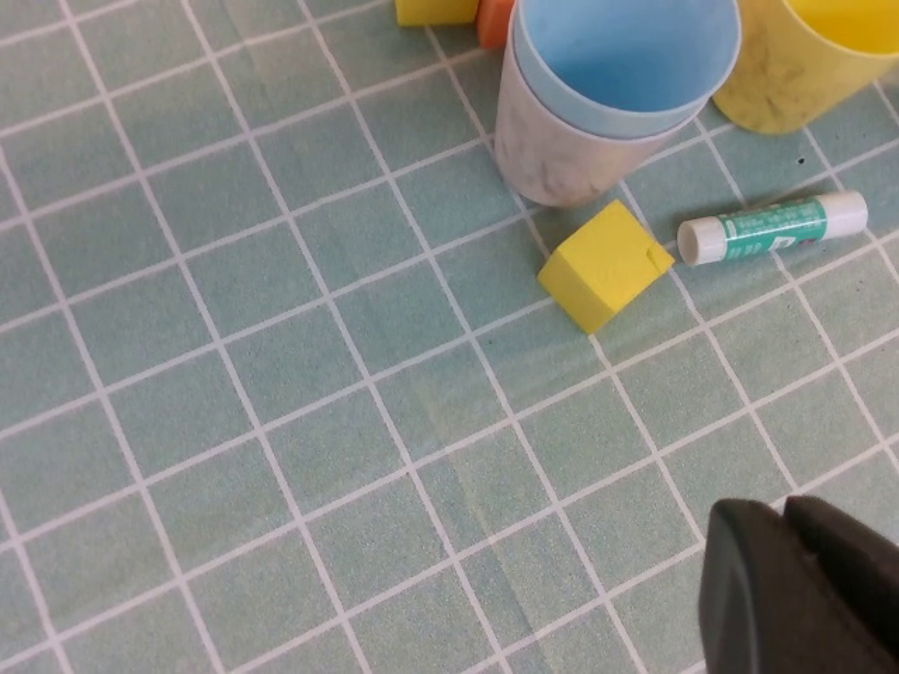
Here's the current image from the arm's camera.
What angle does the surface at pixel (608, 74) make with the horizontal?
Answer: 83 degrees
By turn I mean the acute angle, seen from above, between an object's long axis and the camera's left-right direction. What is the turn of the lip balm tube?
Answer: 14 degrees
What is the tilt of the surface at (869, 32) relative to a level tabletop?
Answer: 70 degrees
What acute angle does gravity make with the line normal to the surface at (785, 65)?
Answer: 84 degrees
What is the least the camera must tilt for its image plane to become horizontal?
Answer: 17 degrees
